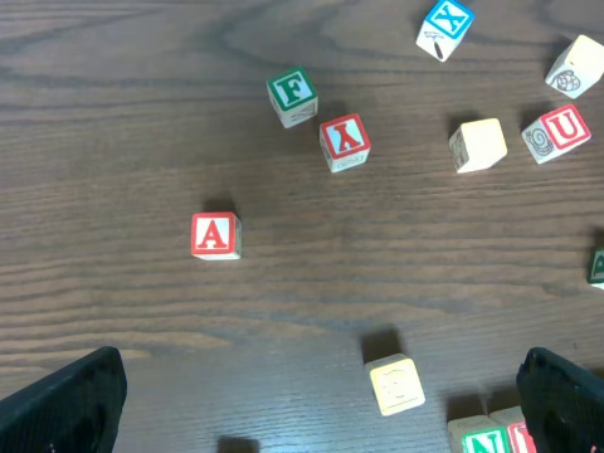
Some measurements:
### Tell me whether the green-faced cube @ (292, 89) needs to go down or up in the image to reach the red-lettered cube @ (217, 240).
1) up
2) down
2) down

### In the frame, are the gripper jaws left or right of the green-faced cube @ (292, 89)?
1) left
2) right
2) right

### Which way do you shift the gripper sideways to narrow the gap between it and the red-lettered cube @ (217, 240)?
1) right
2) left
2) left

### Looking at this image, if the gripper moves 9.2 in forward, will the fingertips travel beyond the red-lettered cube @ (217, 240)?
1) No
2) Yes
2) Yes

